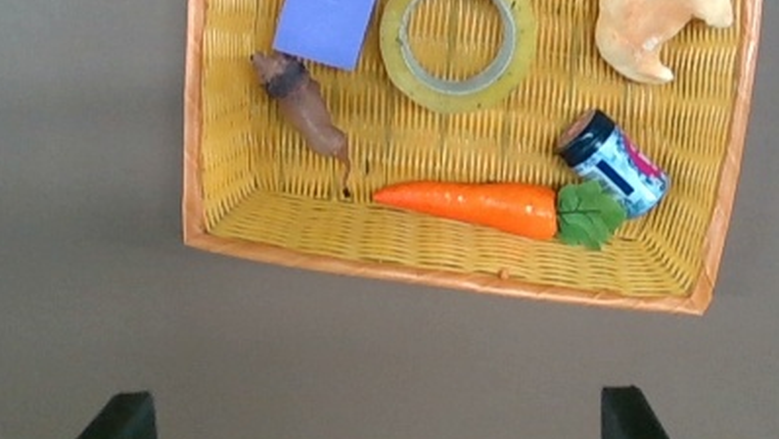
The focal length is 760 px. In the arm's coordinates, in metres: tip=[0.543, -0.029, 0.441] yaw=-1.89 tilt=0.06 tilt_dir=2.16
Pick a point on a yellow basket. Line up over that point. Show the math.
Yellow basket: at (267, 200)
Where the gripper would land: (431, 111)
Offset right in the image ≈ -0.129 m
Offset up in the image ≈ -0.067 m
Image right, in the arm's axes = (cos(yaw), sin(yaw)) = (cos(-1.89), sin(-1.89)) = (-0.314, -0.949)
Image up, in the arm's axes = (-sin(yaw), cos(yaw)) = (0.949, -0.314)
Move = offset right * image right + offset up * image up = -0.129 * (-0.314, -0.949) + (-0.067) * (0.949, -0.314) = (-0.023, 0.143) m
Goal = tip + move = (0.543, -0.029) + (-0.023, 0.143) = (0.520, 0.114) m
Distance to move = sqrt((-0.023)^2 + 0.143^2) = 0.145 m
Lined up before the move (within 0.02 m)? 0.145 >= 0.02, so no
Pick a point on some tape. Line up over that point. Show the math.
Tape: at (451, 97)
Where the gripper would land: (431, 111)
Offset right in the image ≈ 0.016 m
Offset up in the image ≈ 0.017 m
Image right, in the arm's axes = (cos(yaw), sin(yaw)) = (cos(-1.89), sin(-1.89)) = (-0.314, -0.949)
Image up, in the arm's axes = (-sin(yaw), cos(yaw)) = (0.949, -0.314)
Move = offset right * image right + offset up * image up = 0.016 * (-0.314, -0.949) + 0.017 * (0.949, -0.314) = (0.011, -0.021) m
Goal = tip + move = (0.543, -0.029) + (0.011, -0.021) = (0.554, -0.050) m
Distance to move = sqrt(0.011^2 + (-0.021)^2) = 0.024 m
Lined up before the move (within 0.02 m)? 0.024 >= 0.02, so no
